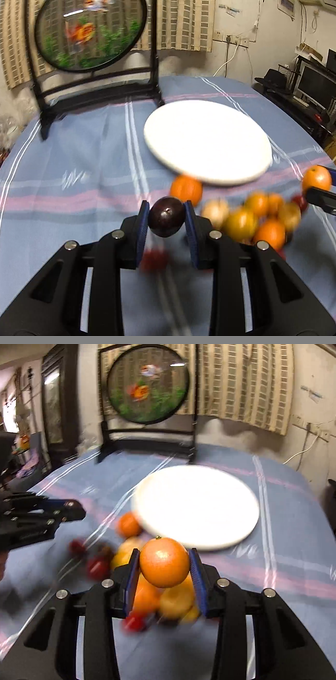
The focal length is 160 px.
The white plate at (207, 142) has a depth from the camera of 30.8 centimeters.
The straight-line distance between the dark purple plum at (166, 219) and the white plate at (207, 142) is 23.7 centimeters.
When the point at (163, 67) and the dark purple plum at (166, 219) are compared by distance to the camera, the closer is the dark purple plum at (166, 219).
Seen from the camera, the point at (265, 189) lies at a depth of 23.1 centimeters.
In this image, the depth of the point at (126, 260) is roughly 6.5 centimeters.
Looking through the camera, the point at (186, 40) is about 69.0 centimeters away.
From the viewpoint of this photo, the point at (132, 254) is 6.8 centimeters away.
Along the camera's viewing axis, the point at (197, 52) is 88.4 centimeters out.
